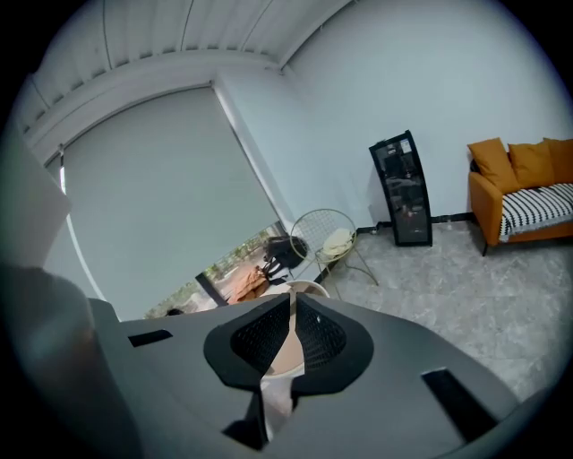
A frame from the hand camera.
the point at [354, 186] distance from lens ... 64.1 inches.
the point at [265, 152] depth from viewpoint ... 42.1 inches.
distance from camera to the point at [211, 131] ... 38.1 inches.
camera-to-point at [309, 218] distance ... 51.0 inches.
